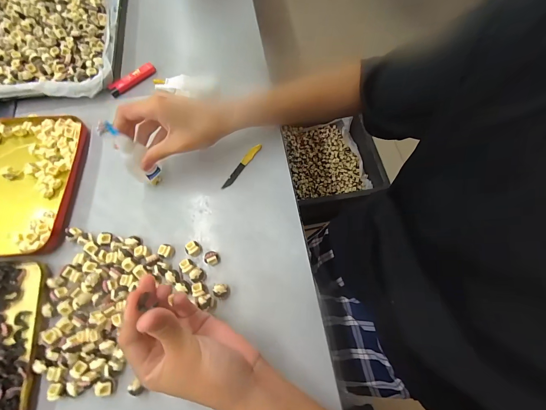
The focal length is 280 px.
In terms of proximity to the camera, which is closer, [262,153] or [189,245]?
[189,245]

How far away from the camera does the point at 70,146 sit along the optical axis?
378mm

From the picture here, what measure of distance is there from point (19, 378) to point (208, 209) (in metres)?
0.254

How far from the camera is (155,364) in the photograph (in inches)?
8.35

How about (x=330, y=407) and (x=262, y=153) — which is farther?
(x=262, y=153)

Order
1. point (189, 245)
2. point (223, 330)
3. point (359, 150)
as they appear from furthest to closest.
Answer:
point (359, 150) → point (189, 245) → point (223, 330)

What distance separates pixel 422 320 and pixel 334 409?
17.7cm

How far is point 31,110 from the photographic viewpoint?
0.431 metres

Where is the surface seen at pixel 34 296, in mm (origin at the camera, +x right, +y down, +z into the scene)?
(-267, 103, 309)

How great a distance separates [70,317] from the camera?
0.298 m

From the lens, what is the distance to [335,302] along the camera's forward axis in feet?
1.476

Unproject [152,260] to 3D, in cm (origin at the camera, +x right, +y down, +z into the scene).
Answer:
(-13.9, 6.4, 31.7)

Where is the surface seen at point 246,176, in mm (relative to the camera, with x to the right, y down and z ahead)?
(-35, -39, 370)

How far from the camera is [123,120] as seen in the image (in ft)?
0.988

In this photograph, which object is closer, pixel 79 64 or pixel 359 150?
pixel 79 64

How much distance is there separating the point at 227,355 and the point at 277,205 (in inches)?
7.40

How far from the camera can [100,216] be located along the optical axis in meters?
0.352

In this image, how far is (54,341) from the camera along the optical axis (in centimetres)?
28.1

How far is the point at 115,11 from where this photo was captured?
1.537 ft

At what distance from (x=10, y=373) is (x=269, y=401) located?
0.885 ft

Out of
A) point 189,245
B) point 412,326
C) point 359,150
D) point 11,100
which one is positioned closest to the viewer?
point 189,245

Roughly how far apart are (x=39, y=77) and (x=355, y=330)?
0.612 meters

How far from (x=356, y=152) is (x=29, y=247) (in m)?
1.006
